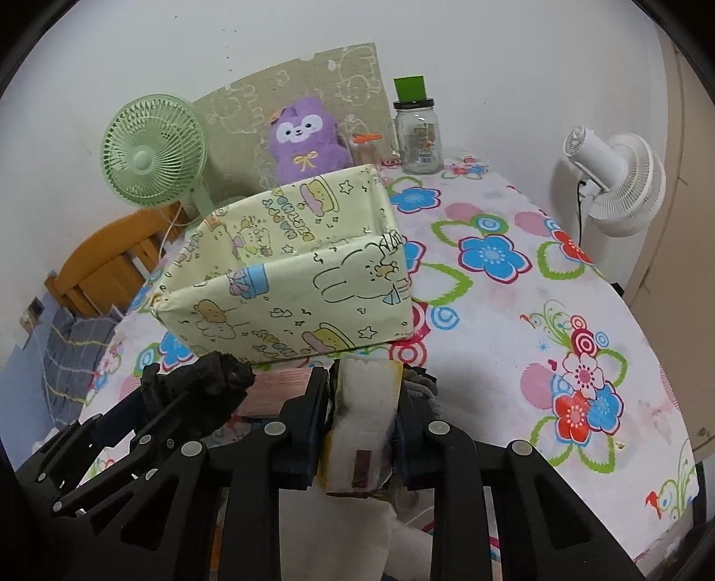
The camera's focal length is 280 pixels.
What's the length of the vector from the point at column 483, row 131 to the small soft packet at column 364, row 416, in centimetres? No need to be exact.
Estimated: 67 centimetres.
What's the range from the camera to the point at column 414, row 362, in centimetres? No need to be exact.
I'd estimate 20 centimetres.
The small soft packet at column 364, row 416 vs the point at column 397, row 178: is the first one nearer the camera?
Yes
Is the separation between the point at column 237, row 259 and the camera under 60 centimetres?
Yes
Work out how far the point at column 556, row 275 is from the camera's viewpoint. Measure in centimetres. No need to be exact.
Roughly 22 centimetres from the viewpoint.
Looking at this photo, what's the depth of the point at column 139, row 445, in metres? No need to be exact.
The point at column 139, row 445 sits about 0.08 metres away.
